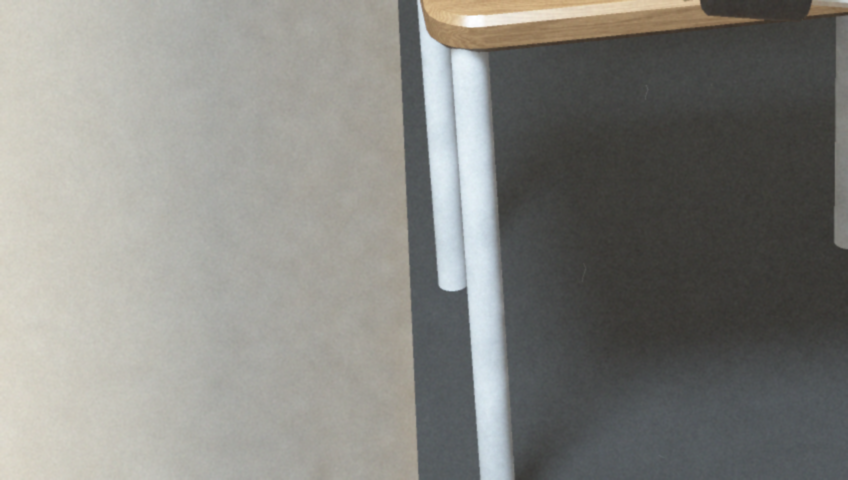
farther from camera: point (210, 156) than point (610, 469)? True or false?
false
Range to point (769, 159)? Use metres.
2.77
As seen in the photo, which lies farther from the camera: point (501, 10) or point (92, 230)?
point (501, 10)
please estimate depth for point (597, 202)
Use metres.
2.72
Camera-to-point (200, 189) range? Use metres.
0.39
